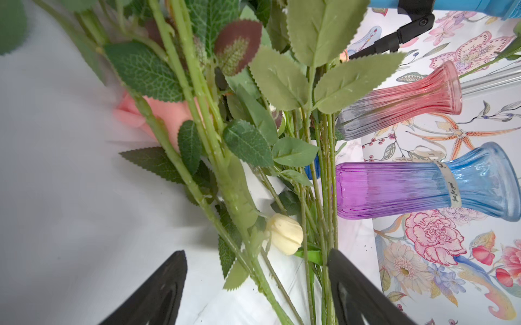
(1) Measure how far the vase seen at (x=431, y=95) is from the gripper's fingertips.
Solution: About 435 mm.
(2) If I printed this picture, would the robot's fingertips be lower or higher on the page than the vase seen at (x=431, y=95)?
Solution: Lower.
